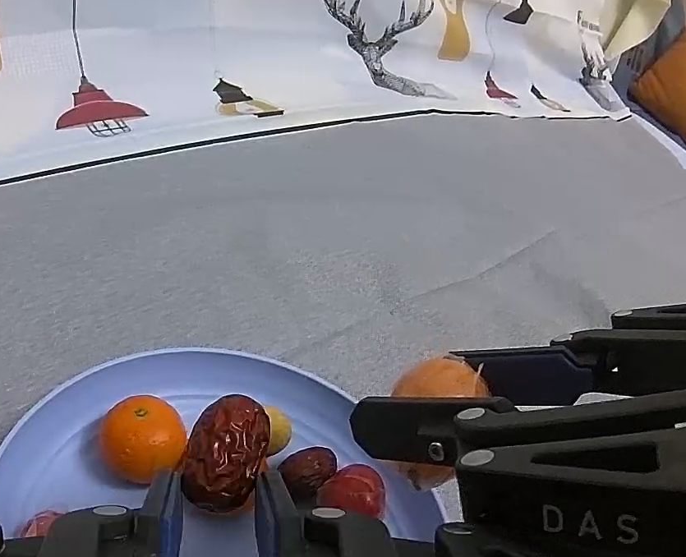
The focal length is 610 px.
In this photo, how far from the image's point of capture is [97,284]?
317 millimetres

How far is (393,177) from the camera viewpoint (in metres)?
0.525

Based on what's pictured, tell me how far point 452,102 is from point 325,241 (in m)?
0.406

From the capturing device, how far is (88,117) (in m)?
0.444

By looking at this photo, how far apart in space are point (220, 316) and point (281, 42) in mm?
379

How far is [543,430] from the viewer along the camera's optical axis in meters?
0.124

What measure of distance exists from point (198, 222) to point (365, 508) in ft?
0.724

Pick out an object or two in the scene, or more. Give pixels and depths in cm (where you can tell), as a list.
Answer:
- wrinkled red date [227,452]
- dark date [307,467]: 25.4 cm
- white printed band [74,60]
- light blue plate [43,445]: 22.1 cm

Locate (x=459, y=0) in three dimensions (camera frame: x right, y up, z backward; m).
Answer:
(0.171, 0.375, -0.766)

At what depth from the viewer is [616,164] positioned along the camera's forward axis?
0.837 metres

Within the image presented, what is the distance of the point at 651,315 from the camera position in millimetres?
184

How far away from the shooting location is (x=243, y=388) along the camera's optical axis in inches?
11.21

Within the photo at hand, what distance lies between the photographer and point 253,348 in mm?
321

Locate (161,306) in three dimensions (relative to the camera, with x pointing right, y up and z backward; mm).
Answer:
(-97, -14, -321)

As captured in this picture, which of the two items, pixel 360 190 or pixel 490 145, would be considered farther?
pixel 490 145

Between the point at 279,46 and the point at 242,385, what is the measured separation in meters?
0.429

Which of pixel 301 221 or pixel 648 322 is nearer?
pixel 648 322

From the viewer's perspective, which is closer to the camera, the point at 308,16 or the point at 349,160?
the point at 349,160
